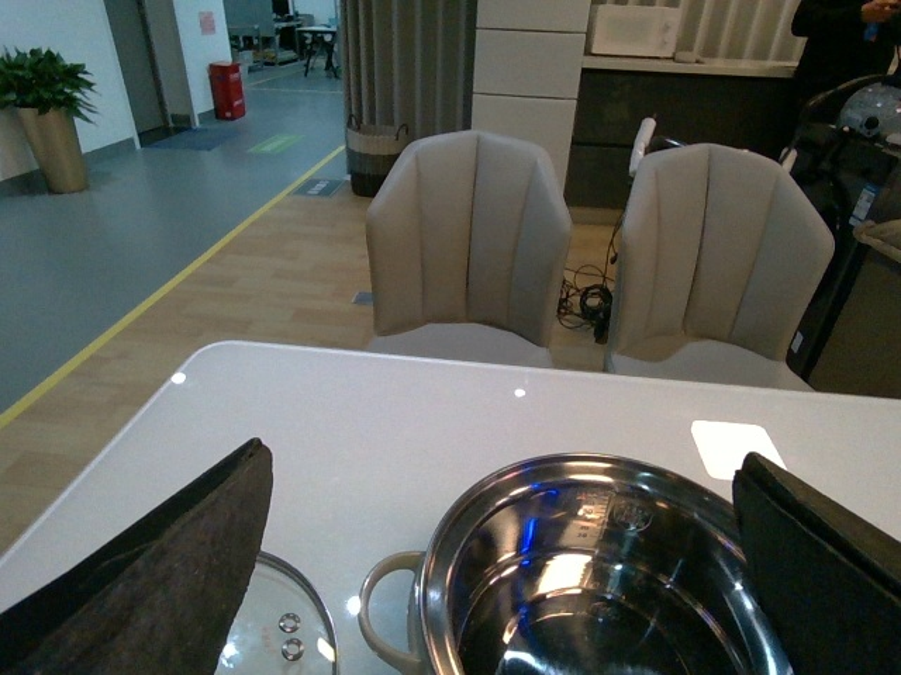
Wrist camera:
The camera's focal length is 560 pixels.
| jaw tip to the pot at [573, 563] distance | 13.8 inches |
